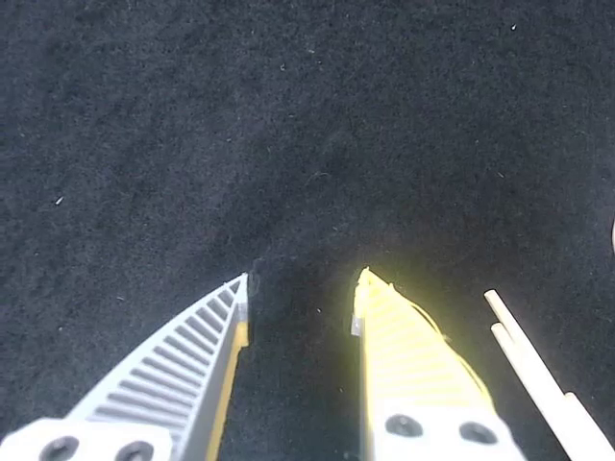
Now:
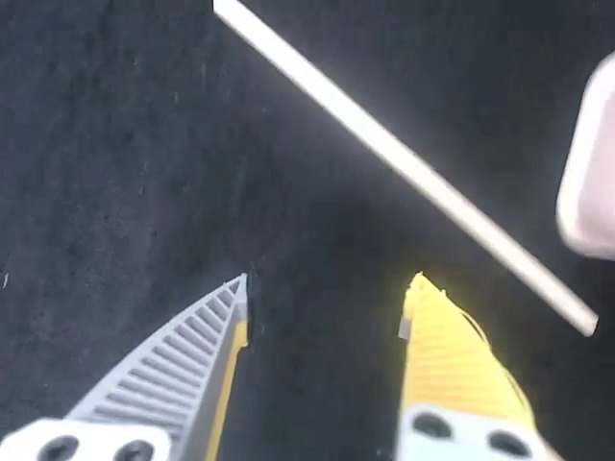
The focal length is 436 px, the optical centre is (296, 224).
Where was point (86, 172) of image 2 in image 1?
[180, 106]
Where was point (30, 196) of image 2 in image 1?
[118, 116]
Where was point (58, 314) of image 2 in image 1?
[104, 244]
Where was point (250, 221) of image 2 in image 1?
[326, 186]
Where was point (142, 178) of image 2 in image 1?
[233, 123]
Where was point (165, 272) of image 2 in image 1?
[231, 220]
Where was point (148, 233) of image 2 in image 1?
[224, 178]
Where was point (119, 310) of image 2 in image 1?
[172, 253]
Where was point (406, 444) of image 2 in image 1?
on the gripper
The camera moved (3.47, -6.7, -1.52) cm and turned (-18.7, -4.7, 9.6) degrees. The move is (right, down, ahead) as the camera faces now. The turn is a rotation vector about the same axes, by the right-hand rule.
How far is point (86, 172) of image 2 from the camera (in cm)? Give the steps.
In image 1: (180, 106)
Lens distortion: small
Corrected for the turn = (180, 106) rotated by (18.7, 4.7, -9.6) degrees = (170, -40)
Shift in y = -40 - 172 = -212 px
Pixels from centre = -40 - 224 = -264 px
Depth = (focal length · move down - pixels from centre · move ahead) / shift = (436 · (-6.7) - (-264) · (-1.52)) / (-212) = (-2921.2 - 401.28) / (-212) = -3322.48 / (-212) = 15.7 cm
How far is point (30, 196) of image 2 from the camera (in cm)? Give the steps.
In image 1: (118, 116)
Lens distortion: small
Corrected for the turn = (118, 116) rotated by (18.7, 4.7, -9.6) degrees = (108, -13)
Shift in y = -13 - 196 = -209 px
Pixels from centre = -13 - 224 = -237 px
Depth = (focal length · move down - pixels from centre · move ahead) / shift = (436 · (-6.7) - (-237) · (-1.52)) / (-209) = (-2921.2 - 360.24) / (-209) = -3281.44 / (-209) = 15.7 cm
